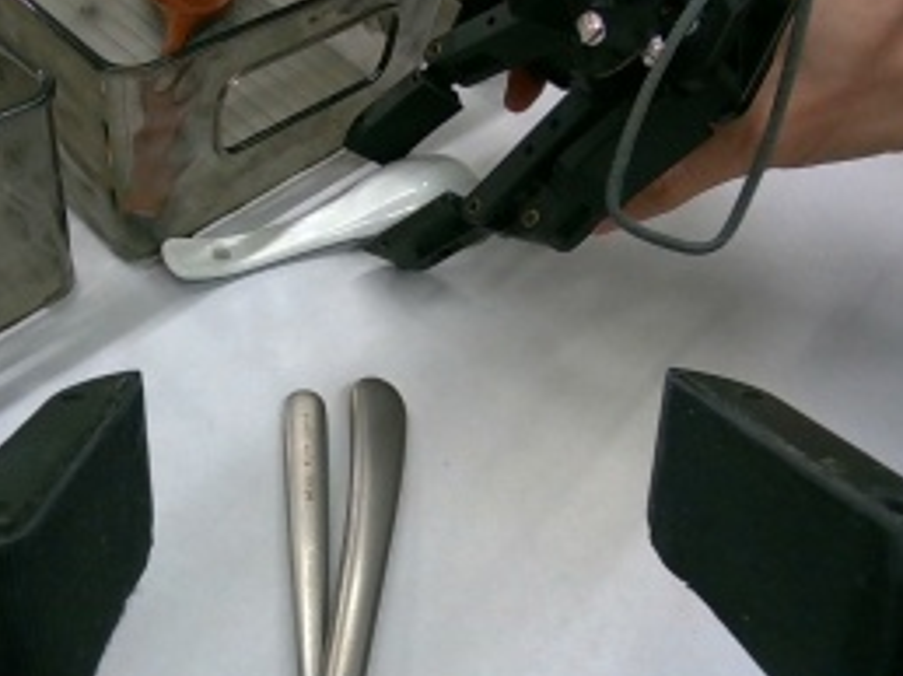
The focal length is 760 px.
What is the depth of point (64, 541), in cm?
7.5
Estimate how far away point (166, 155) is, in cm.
22.8
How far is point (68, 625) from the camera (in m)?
0.08
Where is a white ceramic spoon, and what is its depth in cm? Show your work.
Pixel: (400, 187)
Edge pixels: (172, 272), (467, 171)
Apparent size = sqrt((467 - 172)^2 + (272 - 171)^2) = 312 px
Real size: about 11.2 cm
Distance from the camera = focal length * real size / apparent size = 760 * 11.2 / 312 = 27.3 cm
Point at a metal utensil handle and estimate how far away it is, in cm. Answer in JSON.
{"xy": [302, 415], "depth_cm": 23.4}
